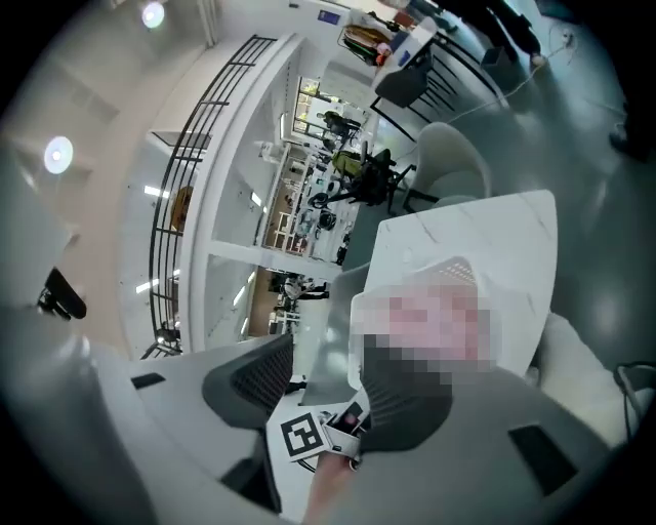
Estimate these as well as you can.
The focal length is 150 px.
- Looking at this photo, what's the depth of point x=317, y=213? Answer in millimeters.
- It's 2692 mm away.
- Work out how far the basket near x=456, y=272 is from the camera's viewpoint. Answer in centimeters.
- It's 24.4 cm away.
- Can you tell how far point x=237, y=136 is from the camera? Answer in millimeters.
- About 2040 mm.
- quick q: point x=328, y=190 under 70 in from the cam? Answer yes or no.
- no
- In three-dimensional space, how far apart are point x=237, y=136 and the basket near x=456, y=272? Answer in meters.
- About 3.335 m apart.
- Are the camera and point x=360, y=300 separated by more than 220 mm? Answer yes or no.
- yes
